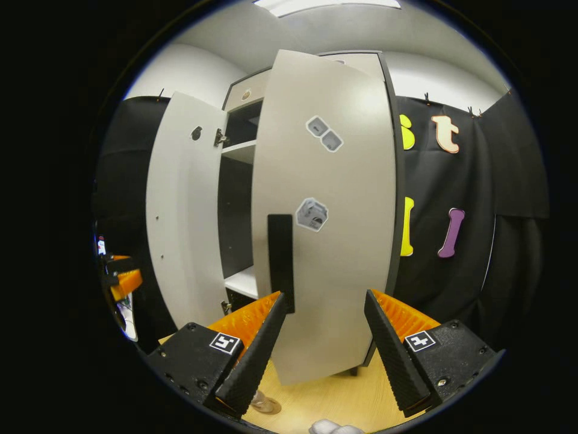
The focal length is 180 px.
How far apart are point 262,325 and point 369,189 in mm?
279

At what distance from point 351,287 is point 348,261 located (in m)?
0.060

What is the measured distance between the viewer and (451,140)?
0.550m

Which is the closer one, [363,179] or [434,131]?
[363,179]

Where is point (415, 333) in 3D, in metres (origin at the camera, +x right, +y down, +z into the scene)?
(0.067, 0.074, 0.061)

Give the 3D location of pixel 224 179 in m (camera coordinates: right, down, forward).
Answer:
(-0.212, -0.138, 0.552)

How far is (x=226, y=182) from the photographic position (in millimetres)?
556

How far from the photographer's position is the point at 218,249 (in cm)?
52.1

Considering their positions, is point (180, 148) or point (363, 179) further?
point (180, 148)

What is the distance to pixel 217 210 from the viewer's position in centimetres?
53.6

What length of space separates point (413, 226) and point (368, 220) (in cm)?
59.9

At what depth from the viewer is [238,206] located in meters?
0.616

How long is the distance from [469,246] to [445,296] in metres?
0.347

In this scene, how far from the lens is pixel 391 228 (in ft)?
0.930

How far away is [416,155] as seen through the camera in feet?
2.189

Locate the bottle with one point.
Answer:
[264, 402]

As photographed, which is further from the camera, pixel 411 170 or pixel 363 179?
pixel 411 170

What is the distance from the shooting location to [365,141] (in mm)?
280
